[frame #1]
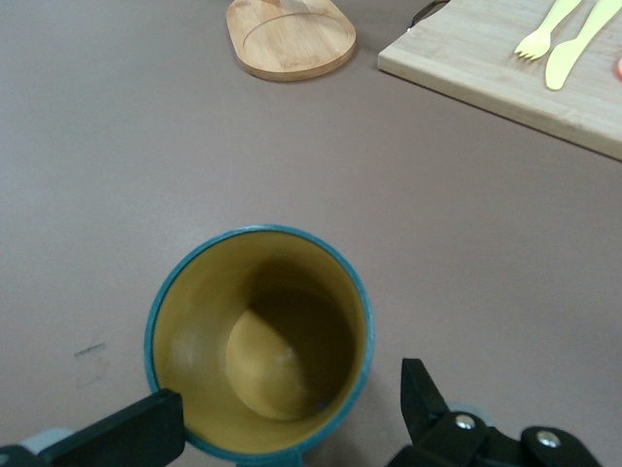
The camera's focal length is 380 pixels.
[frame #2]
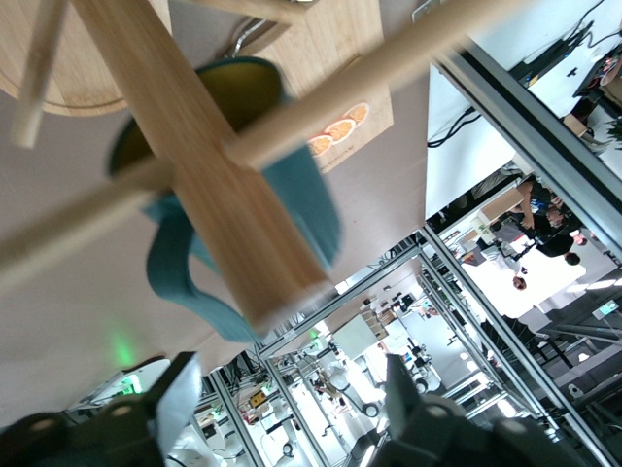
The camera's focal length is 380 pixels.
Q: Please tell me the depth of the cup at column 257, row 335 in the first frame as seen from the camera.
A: approximately 8.3 inches
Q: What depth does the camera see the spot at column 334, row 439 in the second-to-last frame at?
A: approximately 7.9 inches
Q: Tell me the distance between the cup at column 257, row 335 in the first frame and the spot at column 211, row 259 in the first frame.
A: approximately 2.4 inches
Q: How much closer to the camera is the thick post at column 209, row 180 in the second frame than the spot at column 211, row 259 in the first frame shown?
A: 2.8 inches
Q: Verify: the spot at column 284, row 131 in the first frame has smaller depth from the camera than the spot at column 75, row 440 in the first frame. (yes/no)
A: no
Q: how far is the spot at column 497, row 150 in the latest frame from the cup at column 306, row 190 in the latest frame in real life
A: approximately 54.0 inches
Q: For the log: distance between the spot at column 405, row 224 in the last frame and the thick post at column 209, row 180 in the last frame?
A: approximately 55.7 inches
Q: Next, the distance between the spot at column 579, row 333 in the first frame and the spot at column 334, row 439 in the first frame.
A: approximately 6.1 inches
